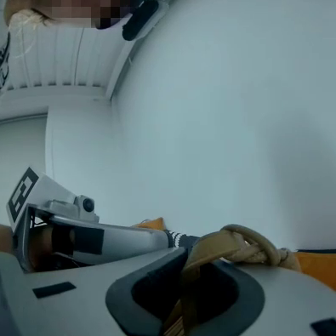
Query: Need depth of the spot at (108, 187) from the camera.
Result: Roughly 1.89 m.
Query: distance the spot at (108, 187) and the spot at (274, 204)
Result: Roughly 2.01 m.
Query: Please report the distance between the lens and the spot at (206, 157).
Result: Roughly 0.73 m.
Query: Work out how far the spot at (115, 135) is from the spot at (130, 78).
Result: Roughly 0.89 m.
Query: What's farther from the viewpoint: the spot at (243, 116) or the spot at (135, 124)?
Result: The spot at (135, 124).
Query: What is the distance between the spot at (135, 124) and the spot at (206, 157), measured point to point?
Result: Roughly 1.08 m.
Query: What distance is the spot at (115, 135) from the camera at?
Result: Roughly 2.09 m.
